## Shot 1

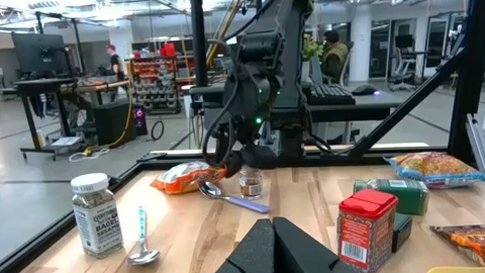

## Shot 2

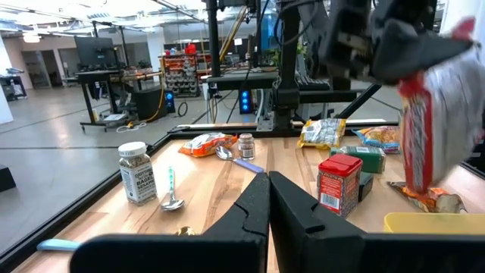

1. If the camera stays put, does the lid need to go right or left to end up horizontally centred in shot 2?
Left
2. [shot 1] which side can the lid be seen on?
Left
